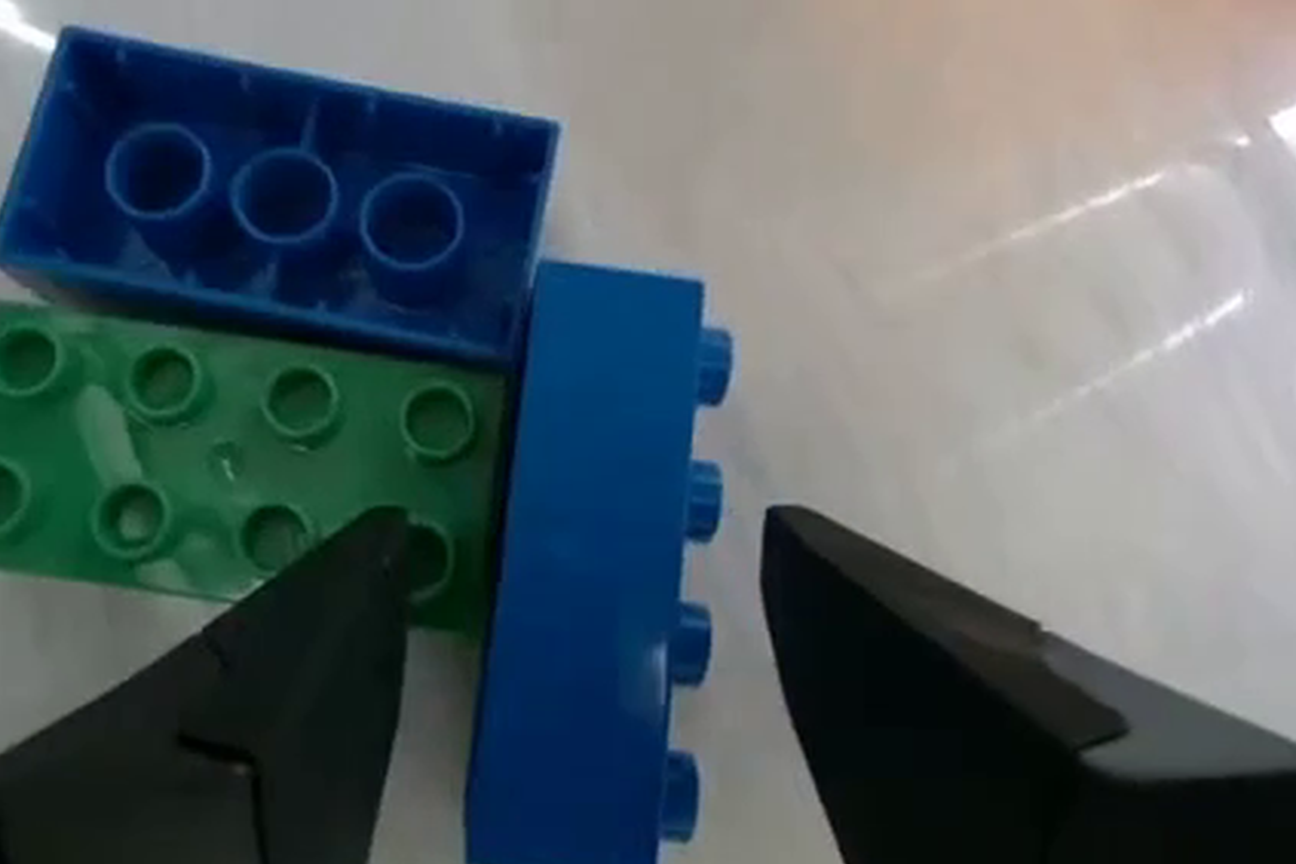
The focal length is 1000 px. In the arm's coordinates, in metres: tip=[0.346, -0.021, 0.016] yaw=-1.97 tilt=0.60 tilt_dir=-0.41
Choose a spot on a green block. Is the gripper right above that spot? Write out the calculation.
Green block: pixel (182, 461)
Going straight down, the gripper lands at: (611, 557)
Error right in the image: about -0.051 m
Error up in the image: about 0.012 m
Image right, in the arm's axes = (cos(yaw), sin(yaw)) = (cos(-1.97), sin(-1.97)) = (-0.389, -0.921)
Image up, in the arm's axes = (-sin(yaw), cos(yaw)) = (0.921, -0.389)
Move = error right * image right + error up * image up = -0.051 * (-0.389, -0.921) + 0.012 * (0.921, -0.389) = (0.031, 0.042) m
Target = tip + move = (0.346, -0.021) + (0.031, 0.042) = (0.377, 0.021) m
Distance to move = sqrt(0.031^2 + 0.042^2) = 0.052 m
Lined up (within 0.02 m)? 0.052 >= 0.02, so no
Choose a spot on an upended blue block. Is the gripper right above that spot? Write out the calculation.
Upended blue block: pixel (586, 568)
Going straight down, the gripper lands at: (611, 557)
Error right in the image: about -0.003 m
Error up in the image: about -0.001 m
Image right, in the arm's axes = (cos(yaw), sin(yaw)) = (cos(-1.97), sin(-1.97)) = (-0.389, -0.921)
Image up, in the arm's axes = (-sin(yaw), cos(yaw)) = (0.921, -0.389)
Move = error right * image right + error up * image up = -0.003 * (-0.389, -0.921) + (-0.001) * (0.921, -0.389) = (0.000, 0.003) m
Target = tip + move = (0.346, -0.021) + (0.000, 0.003) = (0.346, -0.018) m
Distance to move = sqrt(0.000^2 + 0.003^2) = 0.003 m
Lined up (within 0.02 m)? 0.003 < 0.02, so yes
